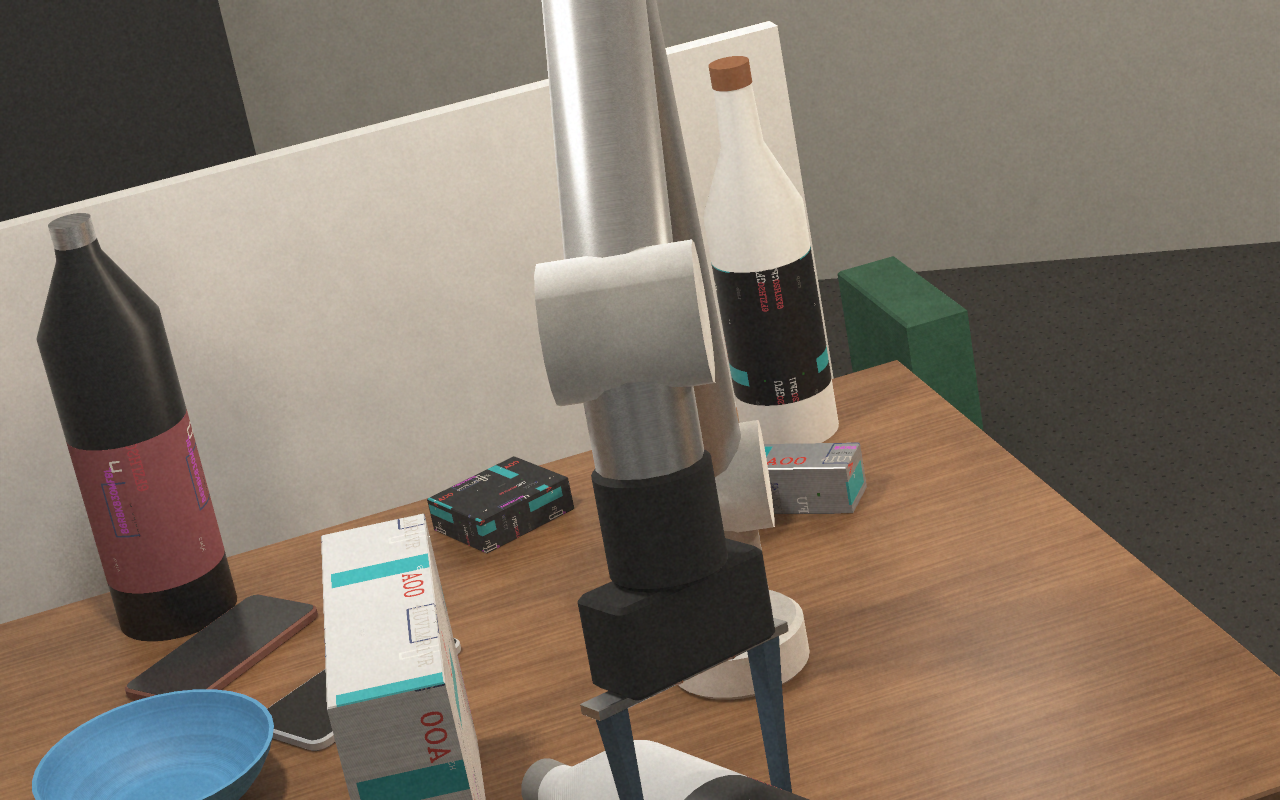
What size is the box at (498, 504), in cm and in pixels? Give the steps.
Physical size ≈ 9.8 cm
Opposite edges: (442, 532), (560, 475)
Size in pixels = √((560 − 442)² + (532 − 475)²) = 131 px
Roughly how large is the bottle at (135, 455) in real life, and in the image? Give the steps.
Physical size ≈ 31.7 cm
Opposite edges: (66, 215), (187, 634)
Size in pixels = √((187 − 66)² + (634 − 215)²) = 436 px
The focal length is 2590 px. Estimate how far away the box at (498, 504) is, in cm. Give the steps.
Distance = focal length × physical size ÷ size in pixels = 2590 × 9.8 ÷ 131 = 193.8 cm
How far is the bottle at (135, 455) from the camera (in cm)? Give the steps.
Distance = focal length × physical size ÷ size in pixels = 2590 × 31.7 ÷ 436 = 188.3 cm
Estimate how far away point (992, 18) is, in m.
3.983
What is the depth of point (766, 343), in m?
1.948
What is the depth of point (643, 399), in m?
1.224
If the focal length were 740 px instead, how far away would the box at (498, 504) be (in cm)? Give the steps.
Distance = focal length × physical size ÷ size in pixels = 740 × 9.8 ÷ 131 = 55.4 cm
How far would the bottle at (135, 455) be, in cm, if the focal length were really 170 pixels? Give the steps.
Distance = focal length × physical size ÷ size in pixels = 170 × 31.7 ÷ 436 = 12.4 cm
